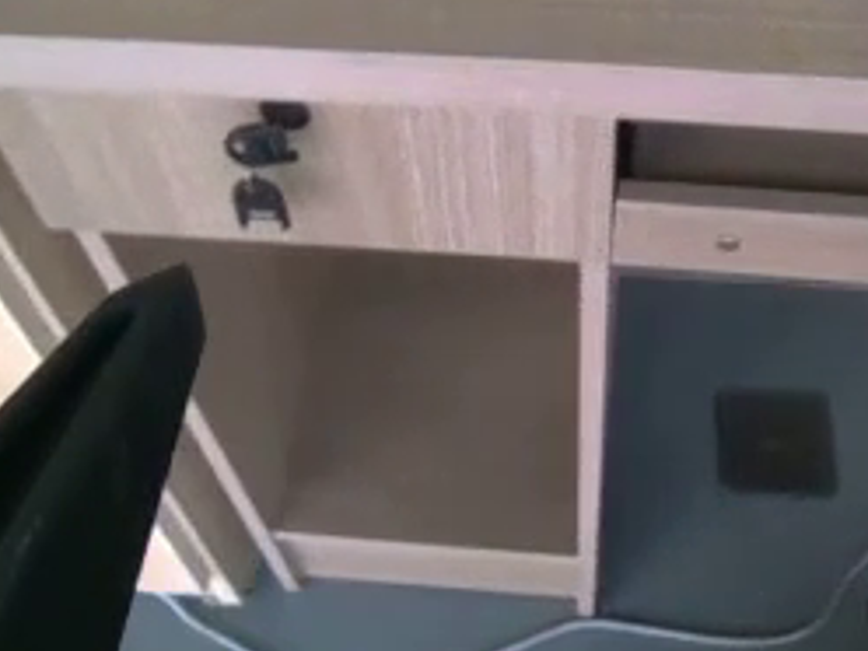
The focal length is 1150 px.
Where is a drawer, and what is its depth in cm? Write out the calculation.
Pixel: (414, 180)
Endpoints: (9, 158), (596, 189)
Apparent size = √((596 - 9)² + (189 - 158)²) = 588 px
Physical size ≈ 28.7 cm
Depth = focal length × physical size / apparent size = 1150 × 28.7 / 588 = 56.1 cm
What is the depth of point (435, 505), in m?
1.02
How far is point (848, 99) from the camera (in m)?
0.47
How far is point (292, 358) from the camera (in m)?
1.02
